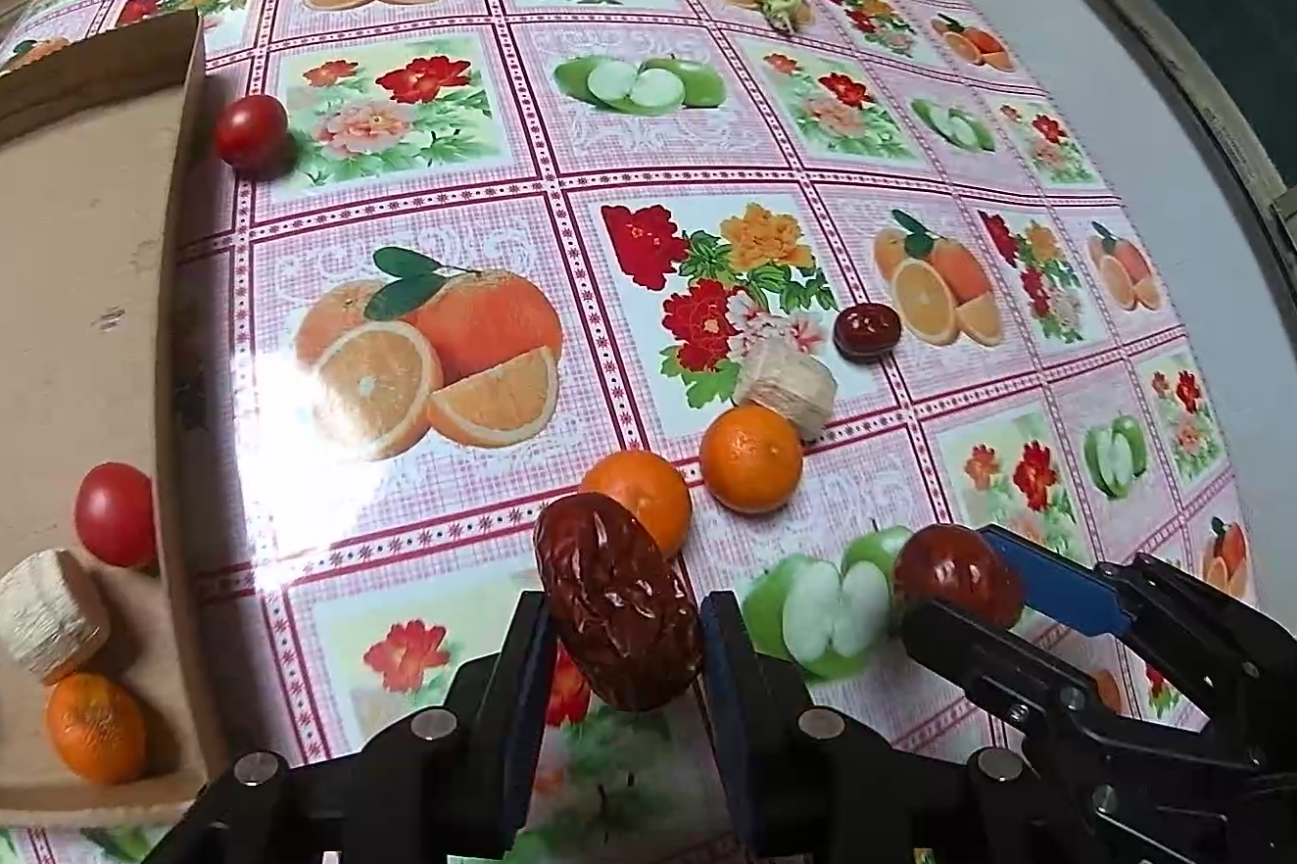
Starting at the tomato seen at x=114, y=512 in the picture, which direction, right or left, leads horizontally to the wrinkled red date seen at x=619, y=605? right
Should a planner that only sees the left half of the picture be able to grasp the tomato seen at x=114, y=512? yes
